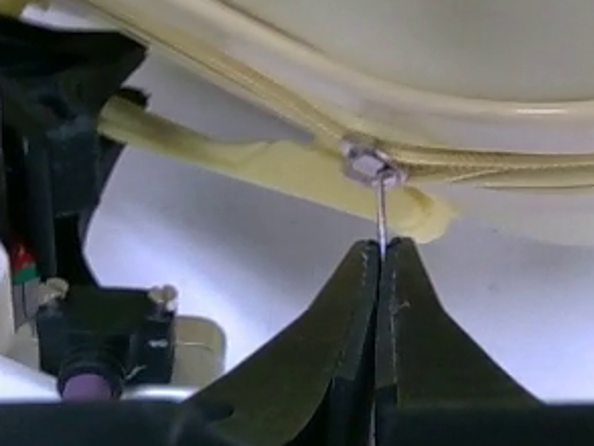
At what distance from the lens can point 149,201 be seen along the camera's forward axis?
12.76 inches

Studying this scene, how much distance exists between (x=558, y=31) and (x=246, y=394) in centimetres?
7.5

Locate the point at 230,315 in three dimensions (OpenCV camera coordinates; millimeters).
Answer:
(-23, 32, 295)

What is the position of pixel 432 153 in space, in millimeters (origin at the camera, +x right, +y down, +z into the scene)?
(27, -14, 156)

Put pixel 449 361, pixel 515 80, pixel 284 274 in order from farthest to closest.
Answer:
1. pixel 284 274
2. pixel 515 80
3. pixel 449 361

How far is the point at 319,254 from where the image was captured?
0.288 metres

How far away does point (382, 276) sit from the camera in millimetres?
124

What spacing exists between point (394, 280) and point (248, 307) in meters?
0.177

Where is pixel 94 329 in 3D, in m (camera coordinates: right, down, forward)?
(-0.036, 0.019, 0.155)

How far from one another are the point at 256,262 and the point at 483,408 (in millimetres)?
264

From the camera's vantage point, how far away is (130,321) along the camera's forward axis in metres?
0.157

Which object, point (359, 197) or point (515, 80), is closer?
point (515, 80)

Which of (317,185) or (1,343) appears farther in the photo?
(317,185)

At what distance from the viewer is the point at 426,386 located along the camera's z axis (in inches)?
3.23

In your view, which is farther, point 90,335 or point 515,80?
point 90,335

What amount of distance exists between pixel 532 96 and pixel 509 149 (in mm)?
15

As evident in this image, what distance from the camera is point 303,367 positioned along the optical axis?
3.54 inches

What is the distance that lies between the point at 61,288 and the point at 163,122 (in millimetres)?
93

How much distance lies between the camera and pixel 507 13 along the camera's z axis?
120 millimetres

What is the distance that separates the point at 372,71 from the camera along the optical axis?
142mm

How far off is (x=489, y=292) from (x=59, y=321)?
0.486 feet

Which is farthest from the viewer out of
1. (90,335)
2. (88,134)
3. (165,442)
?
(88,134)

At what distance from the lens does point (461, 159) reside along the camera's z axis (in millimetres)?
154
